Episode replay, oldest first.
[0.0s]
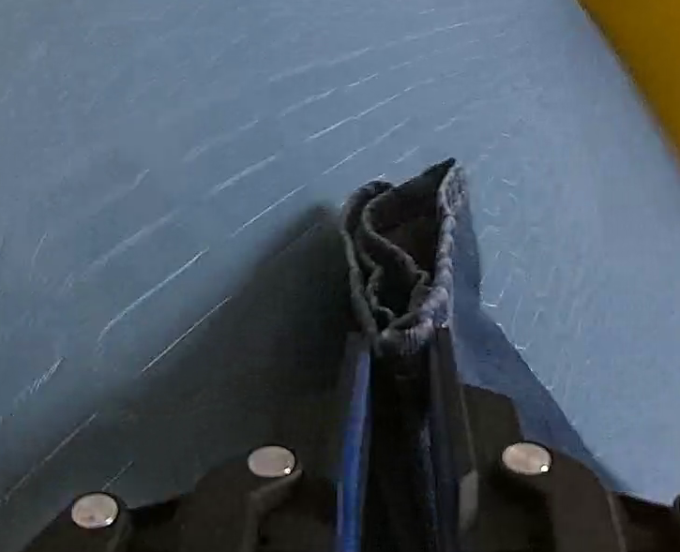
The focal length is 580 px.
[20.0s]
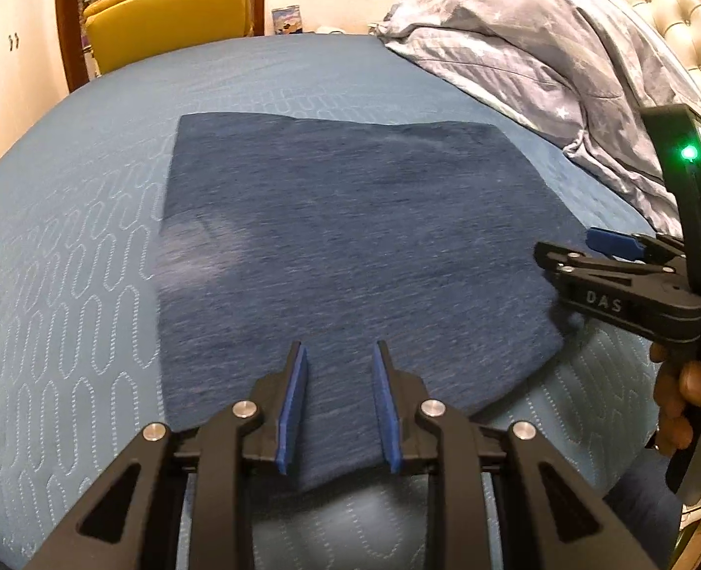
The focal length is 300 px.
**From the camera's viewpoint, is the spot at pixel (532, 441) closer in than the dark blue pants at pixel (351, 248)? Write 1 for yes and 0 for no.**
1

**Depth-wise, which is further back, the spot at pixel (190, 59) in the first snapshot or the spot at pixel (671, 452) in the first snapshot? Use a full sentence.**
Seen from the camera, of the spot at pixel (190, 59) in the first snapshot and the spot at pixel (671, 452) in the first snapshot the further one is the spot at pixel (671, 452) in the first snapshot.

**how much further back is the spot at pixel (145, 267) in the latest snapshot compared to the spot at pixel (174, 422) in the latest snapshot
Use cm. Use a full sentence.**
The extra depth of the spot at pixel (145, 267) in the latest snapshot over the spot at pixel (174, 422) in the latest snapshot is 8.3 centimeters.

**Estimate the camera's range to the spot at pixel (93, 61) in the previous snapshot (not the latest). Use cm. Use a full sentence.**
Looking through the camera, the spot at pixel (93, 61) in the previous snapshot (not the latest) is about 24.6 centimeters away.

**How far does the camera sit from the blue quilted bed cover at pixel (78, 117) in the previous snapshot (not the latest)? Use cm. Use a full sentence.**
The camera is separated from the blue quilted bed cover at pixel (78, 117) in the previous snapshot (not the latest) by 23.1 centimeters.

